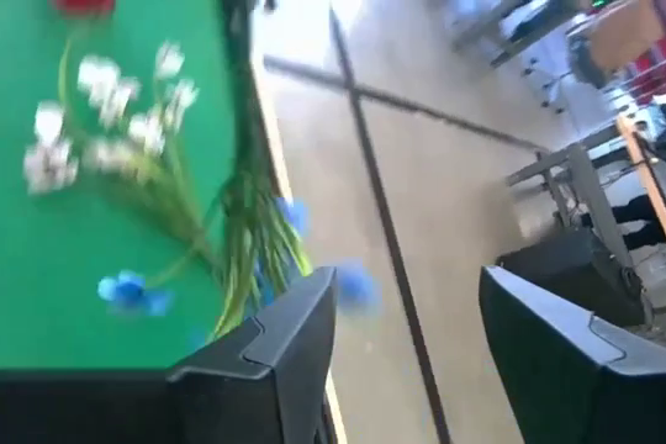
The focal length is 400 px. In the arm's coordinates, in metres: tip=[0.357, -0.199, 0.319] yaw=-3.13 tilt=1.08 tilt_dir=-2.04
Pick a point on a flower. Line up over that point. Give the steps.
Flower: pixel (254, 247)
Spot straight below the gripper: (129, 393)
Offset right in the picture ~ 0.078 m
Offset up in the picture ~ 0.154 m
Picture right, in the arm's axes = (cos(yaw), sin(yaw)) = (cos(-3.13), sin(-3.13)) = (-1.000, -0.012)
Picture up, in the arm's axes = (-sin(yaw), cos(yaw)) = (0.012, -1.000)
Move = offset right * picture right + offset up * picture up = 0.078 * (-1.000, -0.012) + 0.154 * (0.012, -1.000) = (-0.076, -0.155) m
Target = tip + move = (0.357, -0.199) + (-0.076, -0.155) = (0.281, -0.354) m
Length of the move = sqrt((-0.076)**2 + (-0.155)**2) = 0.173 m
Lined up to begin with (within 0.02 m)? 0.173 >= 0.02, so no
